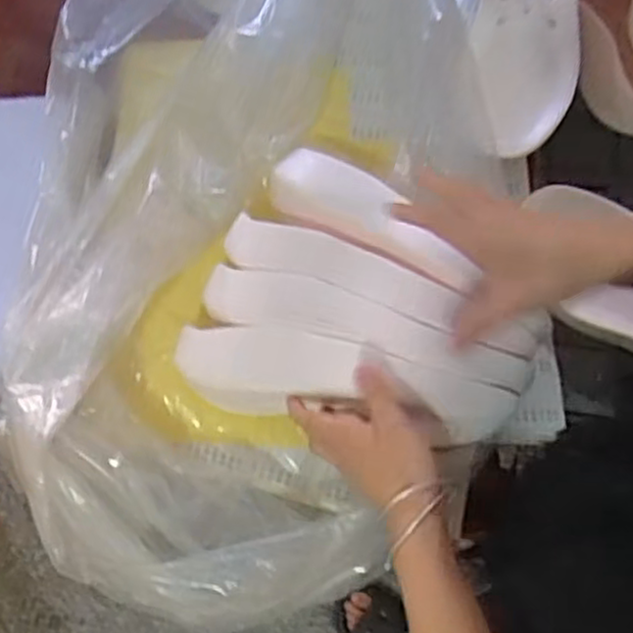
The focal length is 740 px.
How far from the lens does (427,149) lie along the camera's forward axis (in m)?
0.72

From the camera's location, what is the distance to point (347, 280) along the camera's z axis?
0.61 meters

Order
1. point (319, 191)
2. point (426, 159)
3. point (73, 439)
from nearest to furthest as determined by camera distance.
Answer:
point (73, 439), point (319, 191), point (426, 159)

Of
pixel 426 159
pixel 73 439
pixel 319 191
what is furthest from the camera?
pixel 426 159

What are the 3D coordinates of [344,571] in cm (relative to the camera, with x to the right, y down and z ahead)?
(2.2, 21.1, 62.2)

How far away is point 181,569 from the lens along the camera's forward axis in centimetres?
56.5

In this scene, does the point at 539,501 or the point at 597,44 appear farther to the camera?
the point at 597,44

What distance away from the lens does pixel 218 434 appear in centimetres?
67.3

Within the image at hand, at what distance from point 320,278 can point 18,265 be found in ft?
1.02

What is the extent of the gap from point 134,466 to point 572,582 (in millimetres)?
341

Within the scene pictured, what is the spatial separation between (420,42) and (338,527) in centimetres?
47.0

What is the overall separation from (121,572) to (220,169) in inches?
14.14

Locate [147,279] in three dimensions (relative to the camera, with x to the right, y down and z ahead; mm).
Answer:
(-145, -32, 620)

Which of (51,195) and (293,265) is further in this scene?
(51,195)

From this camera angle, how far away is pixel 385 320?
59.3 centimetres

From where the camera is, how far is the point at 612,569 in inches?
22.02

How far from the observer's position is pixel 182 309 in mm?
698

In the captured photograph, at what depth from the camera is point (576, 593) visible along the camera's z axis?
56.3 cm

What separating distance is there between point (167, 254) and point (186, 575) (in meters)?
0.26

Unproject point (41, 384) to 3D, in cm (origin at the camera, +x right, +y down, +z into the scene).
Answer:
(-21.5, 5.3, 55.8)

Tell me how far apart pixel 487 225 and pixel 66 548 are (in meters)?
0.39

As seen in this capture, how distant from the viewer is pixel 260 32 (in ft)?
2.34

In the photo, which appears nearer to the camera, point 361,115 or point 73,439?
point 73,439
